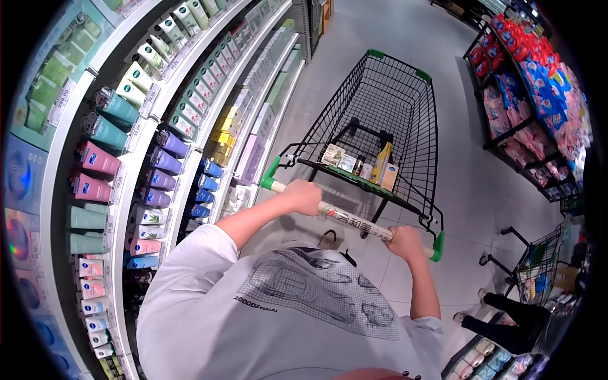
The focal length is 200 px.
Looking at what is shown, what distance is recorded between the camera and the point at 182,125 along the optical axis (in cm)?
56.7

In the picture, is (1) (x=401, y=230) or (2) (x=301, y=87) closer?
(1) (x=401, y=230)

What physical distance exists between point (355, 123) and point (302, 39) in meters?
1.014

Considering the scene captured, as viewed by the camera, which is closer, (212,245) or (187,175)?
(212,245)

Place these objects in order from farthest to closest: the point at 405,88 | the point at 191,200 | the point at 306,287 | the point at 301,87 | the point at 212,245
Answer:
1. the point at 301,87
2. the point at 405,88
3. the point at 191,200
4. the point at 212,245
5. the point at 306,287

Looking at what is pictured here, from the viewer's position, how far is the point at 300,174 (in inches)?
56.45

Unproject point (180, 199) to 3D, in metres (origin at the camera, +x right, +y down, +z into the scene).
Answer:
(-0.480, 0.032, 0.656)

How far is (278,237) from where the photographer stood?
1.374m

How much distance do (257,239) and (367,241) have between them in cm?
82.2

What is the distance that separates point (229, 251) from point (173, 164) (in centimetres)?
46.7

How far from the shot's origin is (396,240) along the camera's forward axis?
414 mm

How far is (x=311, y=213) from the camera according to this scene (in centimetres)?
43.7

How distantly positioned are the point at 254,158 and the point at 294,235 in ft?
1.957

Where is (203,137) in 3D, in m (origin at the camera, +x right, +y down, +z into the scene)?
(-0.407, -0.219, 0.697)

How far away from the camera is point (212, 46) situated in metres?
0.523

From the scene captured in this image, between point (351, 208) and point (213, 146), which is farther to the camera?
point (351, 208)

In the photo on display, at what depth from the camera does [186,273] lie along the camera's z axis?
0.650 ft

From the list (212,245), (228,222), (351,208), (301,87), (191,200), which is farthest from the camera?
(301,87)

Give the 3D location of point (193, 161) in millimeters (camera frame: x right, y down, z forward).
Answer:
(-433, -117, 676)

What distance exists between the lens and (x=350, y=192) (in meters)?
1.385

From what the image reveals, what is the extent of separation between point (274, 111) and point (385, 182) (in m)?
0.911

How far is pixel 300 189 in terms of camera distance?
1.373 ft

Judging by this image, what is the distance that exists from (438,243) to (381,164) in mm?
570
